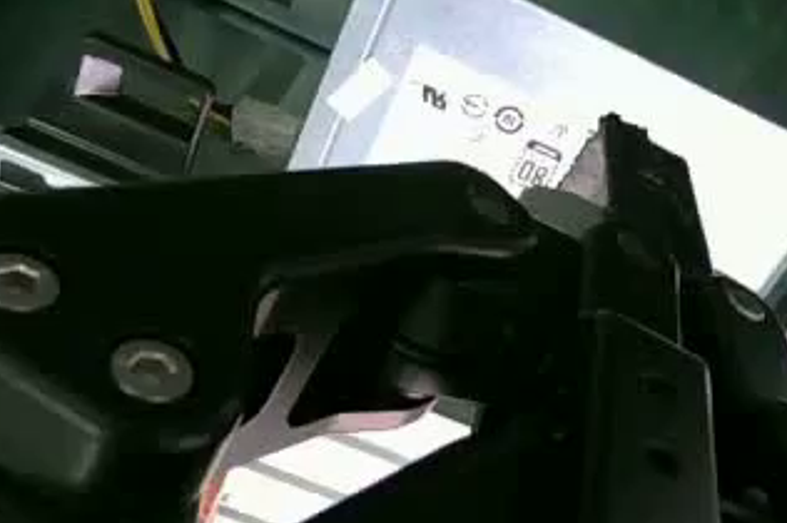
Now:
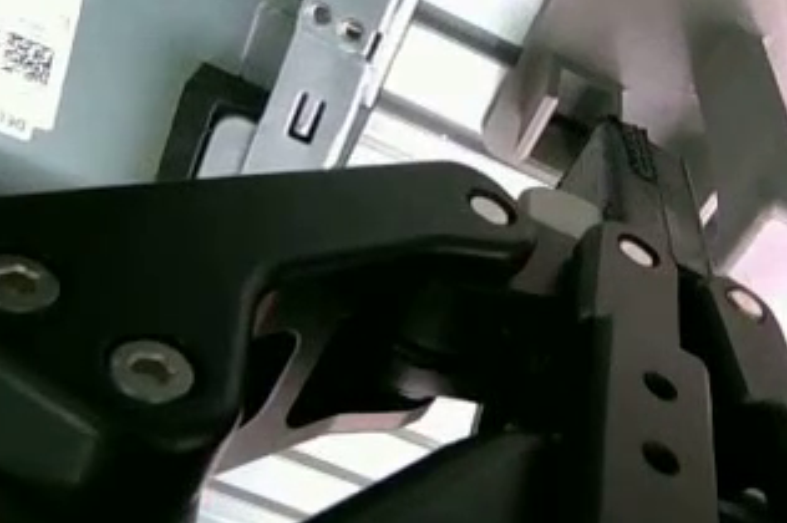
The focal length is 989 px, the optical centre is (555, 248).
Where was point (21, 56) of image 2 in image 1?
hidden
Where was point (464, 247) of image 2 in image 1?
on the gripper
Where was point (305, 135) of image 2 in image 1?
out of view
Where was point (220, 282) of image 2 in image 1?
on the gripper
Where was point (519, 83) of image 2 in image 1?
out of view
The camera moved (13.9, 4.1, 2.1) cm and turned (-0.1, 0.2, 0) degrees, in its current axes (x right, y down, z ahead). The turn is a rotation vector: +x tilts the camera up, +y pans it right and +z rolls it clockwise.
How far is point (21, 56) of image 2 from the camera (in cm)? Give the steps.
Same point in image 1: hidden, so can't triangulate
Depth by eye ≈ 21.5 cm
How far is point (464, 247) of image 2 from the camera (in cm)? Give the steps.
Same point in image 1: it moves with the camera, so can't triangulate
Depth by eye ≈ 10.8 cm
